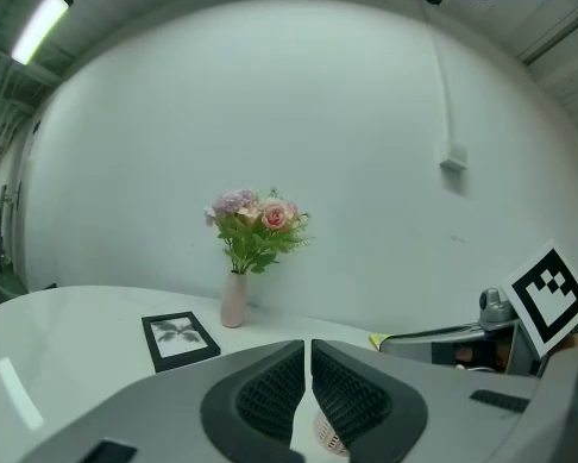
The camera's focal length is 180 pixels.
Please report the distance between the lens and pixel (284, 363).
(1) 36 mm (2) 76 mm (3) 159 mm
(2) 76 mm

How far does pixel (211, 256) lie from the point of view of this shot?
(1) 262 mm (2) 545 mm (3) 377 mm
(2) 545 mm

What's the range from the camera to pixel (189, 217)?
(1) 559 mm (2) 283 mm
(1) 559 mm

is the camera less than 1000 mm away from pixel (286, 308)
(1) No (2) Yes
(2) Yes

